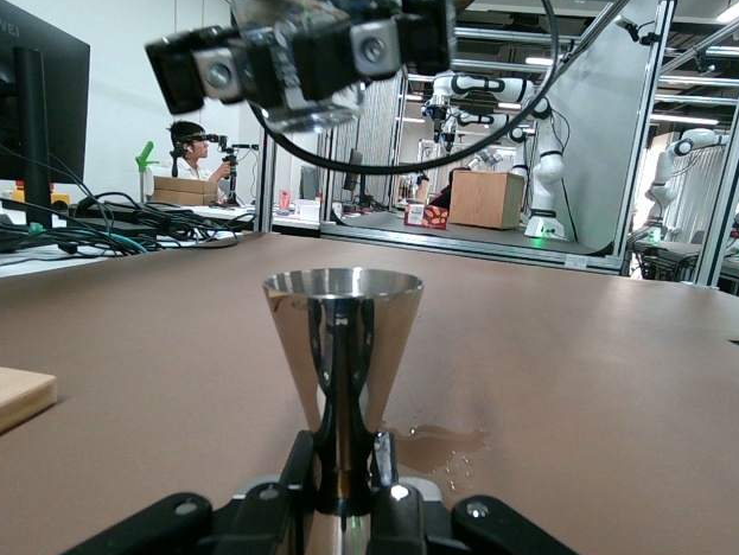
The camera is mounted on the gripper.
Input: camera to the jigger at (343, 339) distance pls
Output: 10.5 centimetres
Input: camera to the point at (24, 95) distance pls
Output: 81.5 centimetres
Input: camera to the point at (363, 426) distance pls
Output: 11.5 centimetres
Input: camera to the point at (439, 310) distance pls
Output: 63.0 centimetres
Input: camera to the point at (470, 442) distance pls
Output: 28.8 centimetres
Input: camera to the point at (268, 210) distance pls
Output: 130.5 centimetres
Input: What is the depth value of the point at (565, 344)?
Output: 52.4 centimetres
